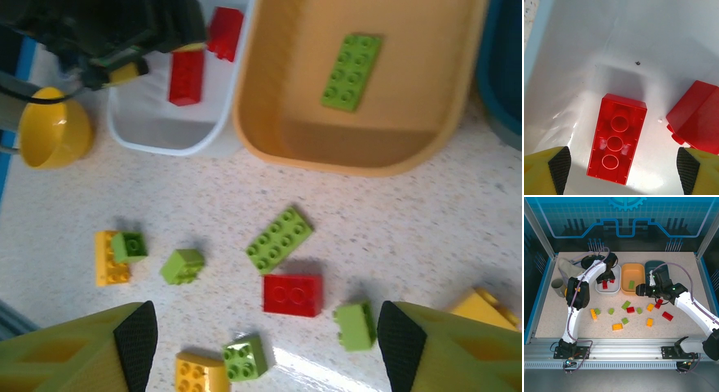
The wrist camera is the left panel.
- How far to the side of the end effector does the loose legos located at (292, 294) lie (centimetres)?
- right: 2 cm
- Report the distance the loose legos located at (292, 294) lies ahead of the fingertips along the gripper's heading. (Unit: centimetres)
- about 13 cm
